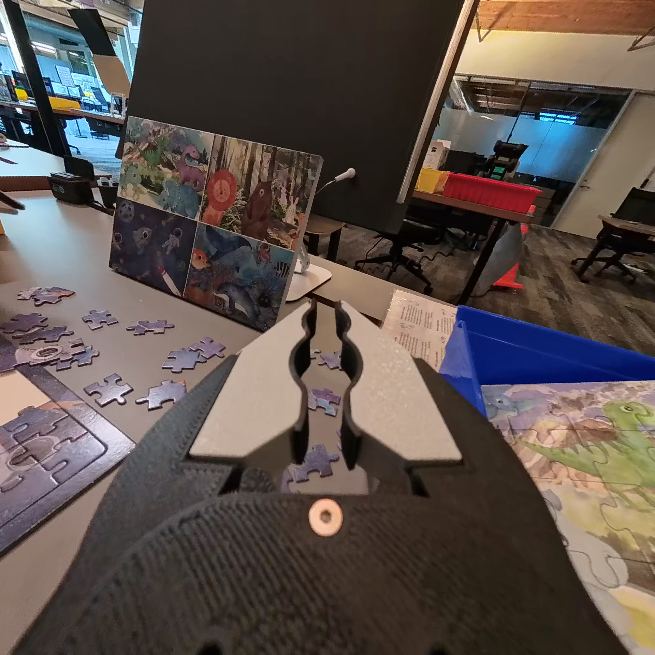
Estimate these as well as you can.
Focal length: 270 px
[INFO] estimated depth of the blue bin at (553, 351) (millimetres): 282
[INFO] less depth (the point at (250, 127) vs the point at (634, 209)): point at (250, 127)
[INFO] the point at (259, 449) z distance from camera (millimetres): 65
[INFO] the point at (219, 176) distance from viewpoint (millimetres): 356
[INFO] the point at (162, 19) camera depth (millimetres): 386
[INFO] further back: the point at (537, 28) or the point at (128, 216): point at (537, 28)
